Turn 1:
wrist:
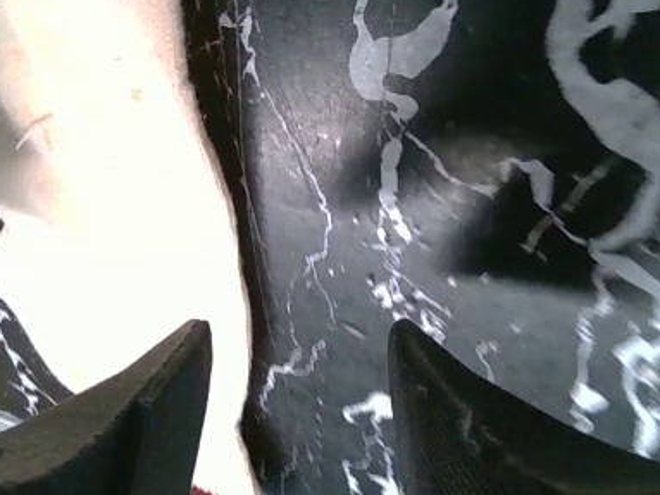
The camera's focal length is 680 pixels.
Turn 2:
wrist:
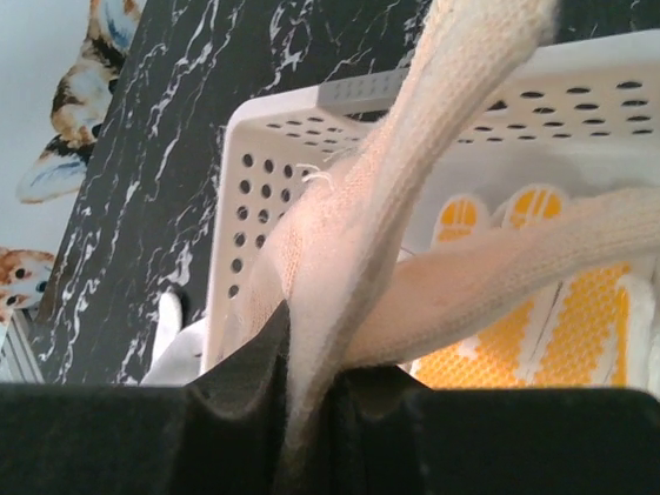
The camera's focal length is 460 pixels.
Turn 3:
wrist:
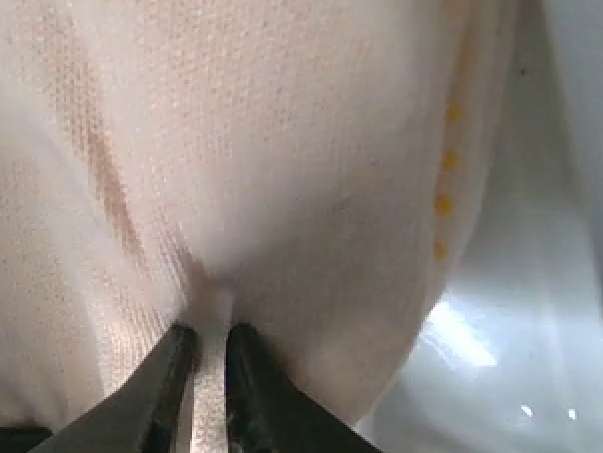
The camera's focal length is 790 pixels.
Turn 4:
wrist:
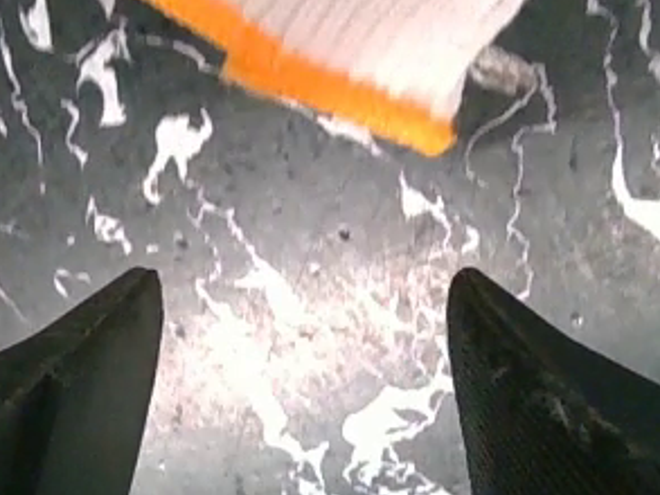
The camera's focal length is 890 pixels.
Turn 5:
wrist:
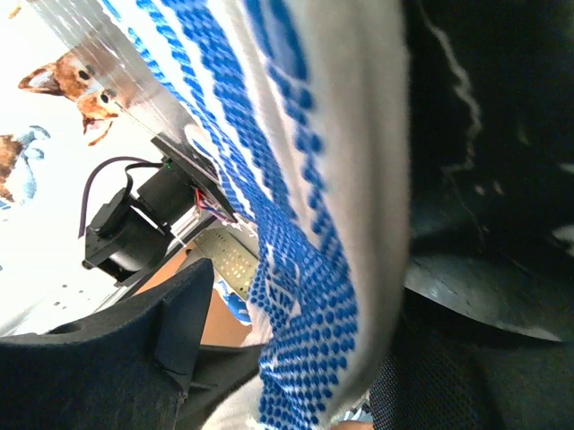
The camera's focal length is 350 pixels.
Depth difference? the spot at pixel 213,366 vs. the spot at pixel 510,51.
15.7 centimeters.

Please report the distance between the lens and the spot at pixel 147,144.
71.9 centimeters.

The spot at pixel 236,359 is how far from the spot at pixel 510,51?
17.7 centimeters.

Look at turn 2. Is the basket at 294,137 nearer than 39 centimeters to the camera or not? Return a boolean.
True

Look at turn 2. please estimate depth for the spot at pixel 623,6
20.9 centimeters.

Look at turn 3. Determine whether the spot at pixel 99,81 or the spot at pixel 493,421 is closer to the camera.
The spot at pixel 99,81.

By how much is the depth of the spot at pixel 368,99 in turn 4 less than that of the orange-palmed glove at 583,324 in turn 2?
3.6 centimeters.

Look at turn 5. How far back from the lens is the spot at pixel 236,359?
18.0 centimeters.

